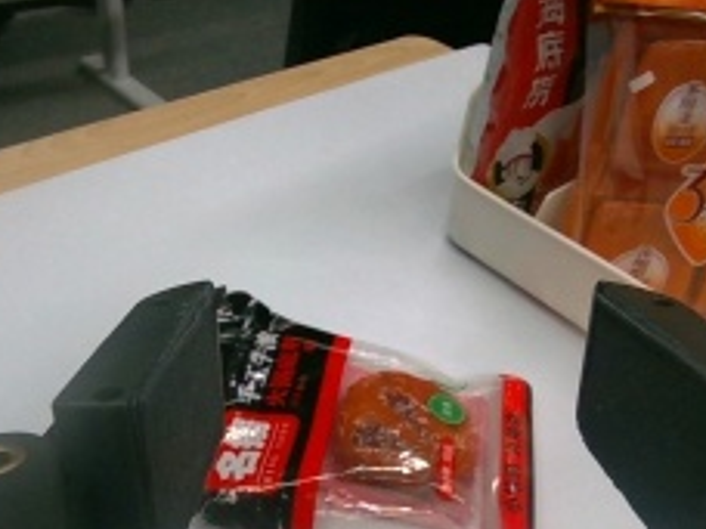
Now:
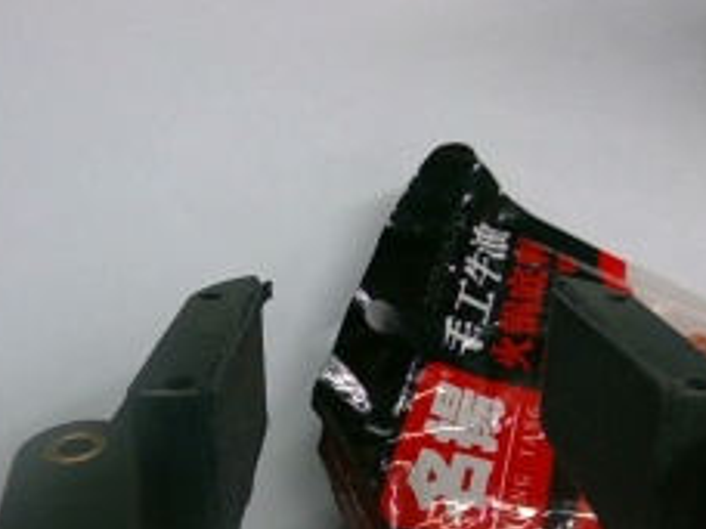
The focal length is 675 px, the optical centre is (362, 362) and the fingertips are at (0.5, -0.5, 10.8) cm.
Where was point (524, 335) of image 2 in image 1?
[283, 388]
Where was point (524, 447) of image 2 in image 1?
[278, 443]
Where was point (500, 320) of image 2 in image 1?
[271, 381]
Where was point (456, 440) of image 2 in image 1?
[242, 445]
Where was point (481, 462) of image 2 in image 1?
[255, 453]
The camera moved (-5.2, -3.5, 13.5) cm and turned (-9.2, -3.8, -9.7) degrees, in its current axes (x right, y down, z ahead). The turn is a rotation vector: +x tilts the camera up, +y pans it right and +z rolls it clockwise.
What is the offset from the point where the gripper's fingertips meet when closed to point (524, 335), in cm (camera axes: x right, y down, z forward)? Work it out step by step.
Same point in image 1: (283, 388)
Lens distortion: small
Corrected for the turn = (283, 388) rotated by (9.2, 3.8, 9.7) degrees = (333, 270)
Shift in x = 333 - 524 = -191 px
Pixels from centre = 333 - 362 = -29 px
Depth = (focal length * move right - pixels from centre * move ahead) / shift = (675 * (-5.2) - (-29) * 13.5) / (-191) = (-3510 - (-391.5)) / (-191) = -3118.5 / (-191) = 16.3 cm
Right of the camera = (x - centre x) * depth / focal length = (524 - 362) * 16.3 / 675 = 3.9 cm
Down from the camera = (y - centre y) * depth / focal length = (335 - 362) * 16.3 / 675 = -0.7 cm
Offset = (right, down, depth) - fingertips = (3.9, -0.7, 16.3) - (0.5, -0.5, 10.8) = (3.4, -0.2, 5.5) cm
Between the fingers? no
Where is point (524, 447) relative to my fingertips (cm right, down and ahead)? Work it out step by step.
Same point in image 1: (278, 443)
Lens distortion: small
Corrected for the turn = (278, 443) rotated by (9.2, 3.8, 9.7) degrees = (320, 323)
Shift in x = 320 - 524 = -204 px
Pixels from centre = 320 - 362 = -42 px
Depth = (focal length * move right - pixels from centre * move ahead) / shift = (675 * (-5.2) - (-42) * 13.5) / (-204) = (-3510 - (-567)) / (-204) = -2943 / (-204) = 14.4 cm
Right of the camera = (x - centre x) * depth / focal length = (524 - 362) * 14.4 / 675 = 3.5 cm
Down from the camera = (y - centre y) * depth / focal length = (447 - 362) * 14.4 / 675 = 1.8 cm
Offset = (right, down, depth) - fingertips = (3.5, 1.8, 14.4) - (0.5, -0.5, 10.8) = (3.0, 2.3, 3.6) cm
Between the fingers? no
